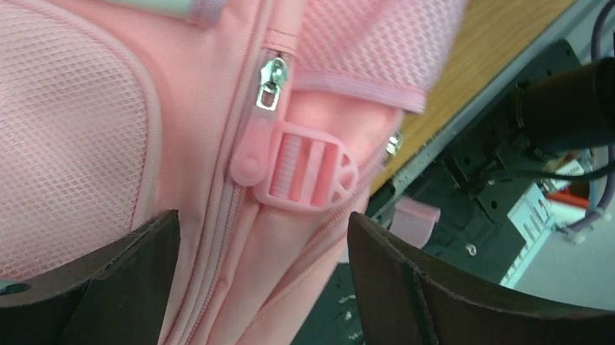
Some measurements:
Gripper needs to go left or right to reach the pink bag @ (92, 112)? left
how far r the fingers from the strap @ (416, 218) 6 inches
